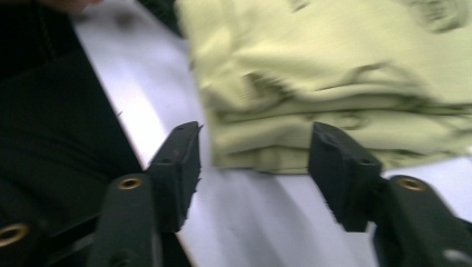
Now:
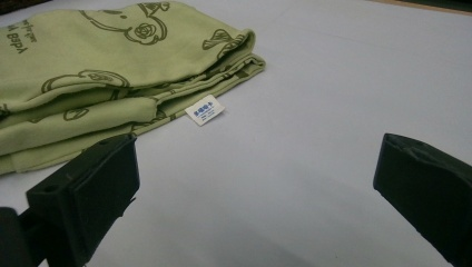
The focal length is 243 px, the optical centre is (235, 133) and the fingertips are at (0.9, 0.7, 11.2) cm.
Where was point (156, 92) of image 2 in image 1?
[441, 115]
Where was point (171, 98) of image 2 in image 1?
[466, 129]
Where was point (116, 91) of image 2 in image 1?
[404, 101]
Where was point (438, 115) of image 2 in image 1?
out of view
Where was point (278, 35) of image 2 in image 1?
out of view
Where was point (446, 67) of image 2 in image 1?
out of view
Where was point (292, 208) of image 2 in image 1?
out of view
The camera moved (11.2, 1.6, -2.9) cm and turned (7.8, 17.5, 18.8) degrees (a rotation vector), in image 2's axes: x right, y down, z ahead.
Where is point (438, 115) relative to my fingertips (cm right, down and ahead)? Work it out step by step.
Match in image 1: out of view, so can't triangulate
Estimated depth: about 19.2 cm
Right of the camera: about 16.2 cm
Down from the camera: about -1.5 cm
From the fingertips = (right, down, depth) - fingertips = (16.2, -1.5, 19.2) - (0.9, 0.7, 11.2) = (15.3, -2.2, 8.0) cm
If I closed now, would that point be between the fingertips? no
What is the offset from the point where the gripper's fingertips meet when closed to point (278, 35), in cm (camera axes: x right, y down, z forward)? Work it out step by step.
Match in image 1: out of view, so can't triangulate
Estimated depth: about 29.0 cm
Right of the camera = (x - centre x) * depth / focal length = (278 - 235) * 29.0 / 243 = 5.1 cm
Down from the camera = (y - centre y) * depth / focal length = (35 - 133) * 29.0 / 243 = -11.7 cm
From the fingertips = (right, down, depth) - fingertips = (5.1, -11.7, 29.0) - (0.9, 0.7, 11.2) = (4.2, -12.4, 17.8) cm
If I closed now, would that point be between the fingertips? no
